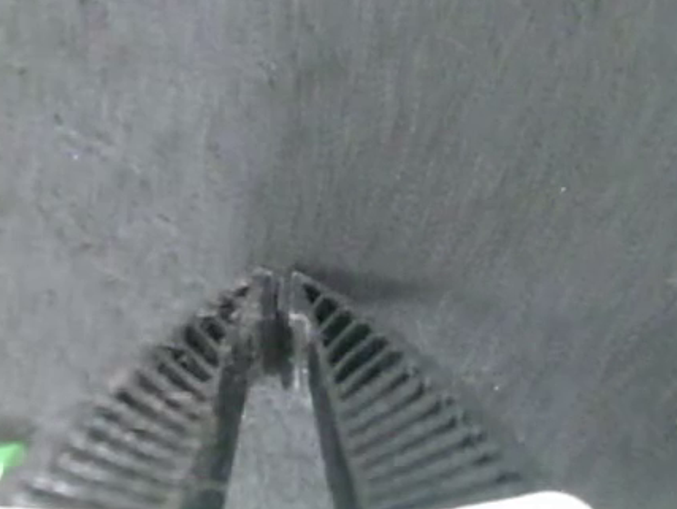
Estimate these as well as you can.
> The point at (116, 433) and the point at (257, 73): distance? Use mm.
They're about 65 millimetres apart.
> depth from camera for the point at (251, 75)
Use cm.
It's roughly 12.5 centimetres from the lens.
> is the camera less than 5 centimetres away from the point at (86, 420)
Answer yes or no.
No.
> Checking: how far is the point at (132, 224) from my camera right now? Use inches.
The point at (132, 224) sits about 5.2 inches away.
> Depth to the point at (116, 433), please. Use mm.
The camera is 91 millimetres from the point at (116, 433).
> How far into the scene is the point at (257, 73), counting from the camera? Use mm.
The point at (257, 73) sits about 124 millimetres away.
